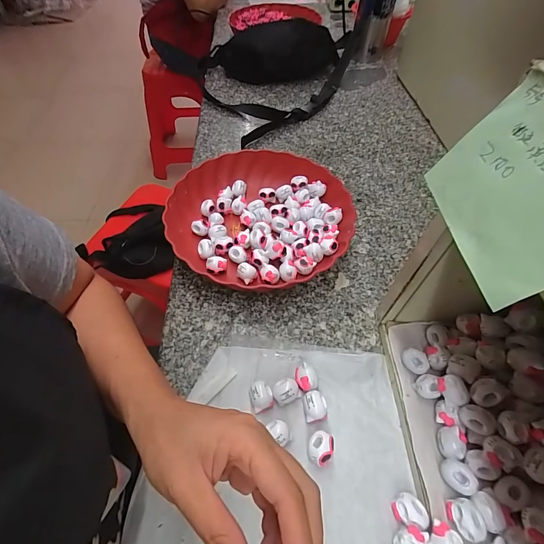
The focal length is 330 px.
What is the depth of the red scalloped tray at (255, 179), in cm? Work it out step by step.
Edges: (163, 220), (355, 220)
Physical span ~ 26.6 cm
Apparent span = 355 - 163 = 192 px
Distance = focal length * physical span / apparent span = 330 * 26.6 / 192 = 45.7 cm
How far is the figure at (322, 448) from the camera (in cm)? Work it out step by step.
Edges: (320, 430), (320, 466)
Physical span ~ 3.2 cm
Apparent span = 466 - 430 = 36 px
Distance = focal length * physical span / apparent span = 330 * 3.2 / 36 = 29.3 cm
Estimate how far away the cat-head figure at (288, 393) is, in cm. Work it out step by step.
Edges: (273, 397), (298, 385)
Physical span ~ 2.7 cm
Apparent span = sqrt((298 - 273)**2 + (397 - 385)**2) = 28 px
Distance = focal length * physical span / apparent span = 330 * 2.7 / 28 = 31.8 cm
